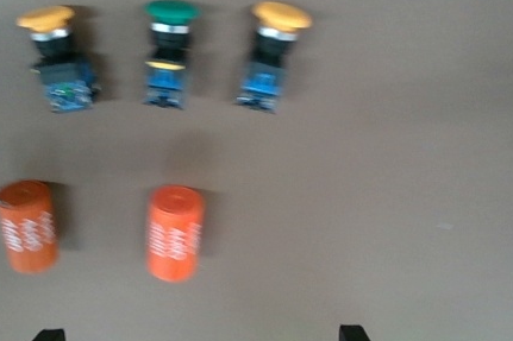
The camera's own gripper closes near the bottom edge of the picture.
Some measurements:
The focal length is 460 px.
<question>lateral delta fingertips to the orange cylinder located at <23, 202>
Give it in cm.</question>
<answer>18.2 cm to the left</answer>
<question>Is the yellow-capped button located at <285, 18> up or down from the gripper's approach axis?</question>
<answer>up</answer>
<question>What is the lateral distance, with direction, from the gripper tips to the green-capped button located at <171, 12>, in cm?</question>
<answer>3.5 cm to the left</answer>
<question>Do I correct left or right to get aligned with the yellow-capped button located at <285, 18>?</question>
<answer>right</answer>
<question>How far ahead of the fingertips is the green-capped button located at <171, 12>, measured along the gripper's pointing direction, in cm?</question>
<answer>approximately 18.4 cm</answer>
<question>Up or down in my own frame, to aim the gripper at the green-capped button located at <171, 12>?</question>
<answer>up</answer>
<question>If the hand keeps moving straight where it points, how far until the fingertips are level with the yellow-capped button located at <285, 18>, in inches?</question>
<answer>approximately 6.9 in</answer>
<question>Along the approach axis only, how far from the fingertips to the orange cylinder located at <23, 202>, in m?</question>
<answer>approximately 0.253 m</answer>
